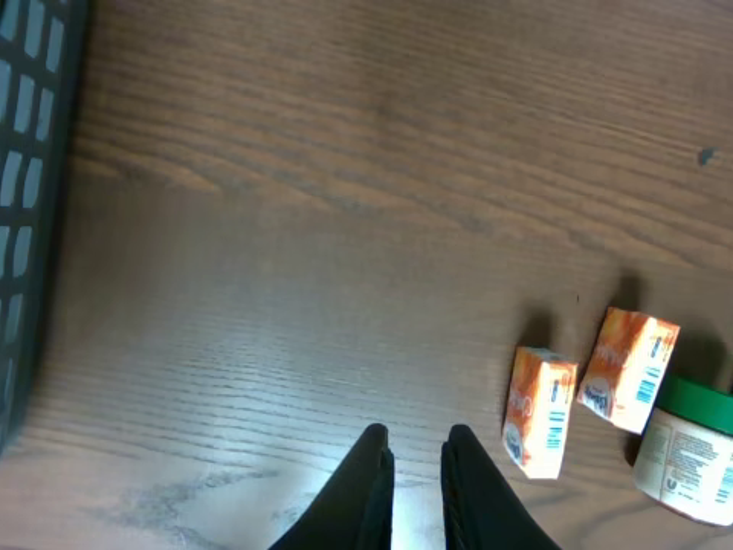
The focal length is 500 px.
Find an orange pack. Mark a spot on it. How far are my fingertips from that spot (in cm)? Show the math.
Where the fingertips would meet: pixel (407, 451), depth ≈ 9.5 cm
Orange pack: pixel (639, 336), depth ≈ 31.7 cm
Ahead = object depth − fingertip depth = 31.7 − 9.5 = 22.2 cm
Right of the fingertips ≈ 14.6 cm
Down from the fingertips ≈ 0.6 cm
Straight-line distance = √(ahead² + right² + down²) = √(22.2² + 14.6² + 0.6²) = 26.6 cm
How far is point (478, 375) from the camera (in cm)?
35.5
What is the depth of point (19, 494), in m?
0.32
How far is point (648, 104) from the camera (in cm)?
36.2
